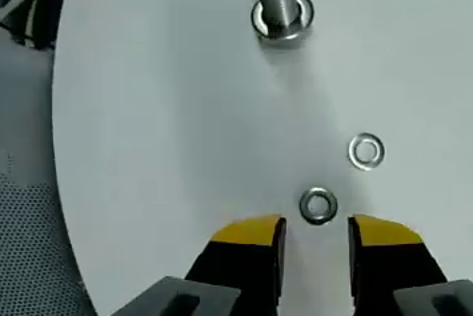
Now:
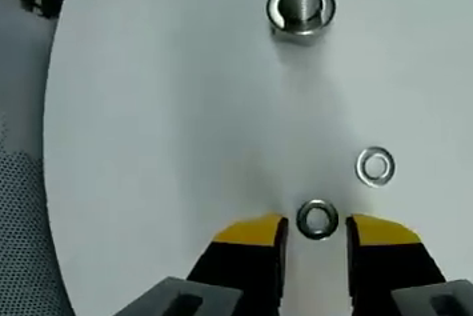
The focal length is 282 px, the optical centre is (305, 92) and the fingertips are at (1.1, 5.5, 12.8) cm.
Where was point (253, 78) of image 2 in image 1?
[246, 83]
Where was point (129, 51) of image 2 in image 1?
[127, 70]
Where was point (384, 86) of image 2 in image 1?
[368, 77]
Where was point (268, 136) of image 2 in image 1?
[265, 136]
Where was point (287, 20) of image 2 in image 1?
[270, 27]
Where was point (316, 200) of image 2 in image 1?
[317, 188]
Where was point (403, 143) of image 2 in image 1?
[391, 130]
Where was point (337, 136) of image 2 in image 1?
[329, 128]
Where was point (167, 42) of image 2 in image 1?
[161, 58]
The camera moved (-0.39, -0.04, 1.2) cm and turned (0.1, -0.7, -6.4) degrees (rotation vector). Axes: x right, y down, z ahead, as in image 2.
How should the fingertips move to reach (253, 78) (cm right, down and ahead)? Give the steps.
In image 1: (246, 83)
Lens distortion: small
With the camera's turn undone = (246, 83) rotated by (-0.1, 0.7, 6.4) degrees = (251, 77)
Parallax in x = 251 - 253 = -2 px, too small to triangulate
Depth: about 15.0 cm
Right of the camera = (x - centre x) * depth / focal length = (253 - 305) * 15.0 / 282 = -2.8 cm
Down from the camera = (y - centre y) * depth / focal length = (78 - 92) * 15.0 / 282 = -0.7 cm
From the fingertips = (right, down, depth) - fingertips = (-2.8, -0.7, 15.0) - (1.1, 5.5, 12.8) = (-3.9, -6.2, 2.2) cm
Between the fingers? no
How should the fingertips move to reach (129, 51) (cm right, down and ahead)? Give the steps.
In image 1: (127, 70)
Lens distortion: too large to triangulate
Depth: about 15.9 cm
Right of the camera: about -11.6 cm
Down from the camera: about -2.8 cm
From the fingertips = (right, down, depth) - fingertips = (-11.6, -2.8, 15.9) - (1.1, 5.5, 12.8) = (-12.7, -8.3, 3.1) cm
Between the fingers? no
